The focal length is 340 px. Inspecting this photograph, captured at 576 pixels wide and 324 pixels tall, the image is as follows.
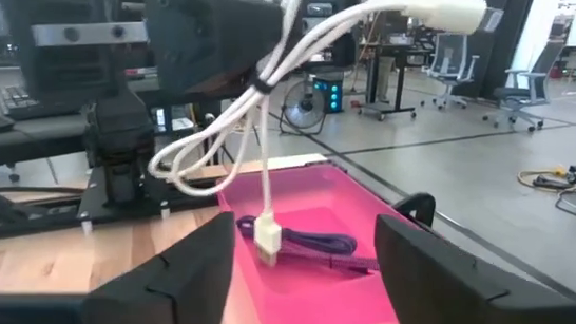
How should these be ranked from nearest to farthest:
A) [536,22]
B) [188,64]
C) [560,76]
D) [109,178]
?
[188,64] → [109,178] → [536,22] → [560,76]

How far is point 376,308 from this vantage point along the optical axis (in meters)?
0.311

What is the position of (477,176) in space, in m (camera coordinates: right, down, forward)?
(1.672, 0.132, 3.108)

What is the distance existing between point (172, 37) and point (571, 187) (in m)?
3.533

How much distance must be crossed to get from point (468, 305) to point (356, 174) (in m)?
3.072

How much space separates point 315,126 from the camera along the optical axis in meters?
4.370

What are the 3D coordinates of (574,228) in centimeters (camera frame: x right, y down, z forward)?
(187.6, 43.7, 231.8)

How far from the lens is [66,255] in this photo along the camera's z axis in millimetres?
409

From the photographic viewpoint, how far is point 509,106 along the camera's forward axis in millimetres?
5011

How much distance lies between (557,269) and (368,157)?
180.3cm

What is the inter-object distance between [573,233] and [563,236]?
100 millimetres

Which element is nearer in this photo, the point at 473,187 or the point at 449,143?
the point at 473,187

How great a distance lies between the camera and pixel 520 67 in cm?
520.4

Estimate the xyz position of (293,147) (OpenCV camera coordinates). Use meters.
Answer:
(0.055, -0.154, 3.654)

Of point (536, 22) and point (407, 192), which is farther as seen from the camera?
point (536, 22)

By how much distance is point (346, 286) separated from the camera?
28.3 cm

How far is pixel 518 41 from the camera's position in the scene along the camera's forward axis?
517.9cm

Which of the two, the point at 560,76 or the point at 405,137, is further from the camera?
the point at 560,76

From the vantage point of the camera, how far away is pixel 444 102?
568.0cm

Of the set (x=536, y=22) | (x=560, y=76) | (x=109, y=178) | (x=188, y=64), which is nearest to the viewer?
(x=188, y=64)

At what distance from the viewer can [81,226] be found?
0.471 meters

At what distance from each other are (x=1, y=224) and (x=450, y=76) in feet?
20.723

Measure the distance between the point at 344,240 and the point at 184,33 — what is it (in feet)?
1.061
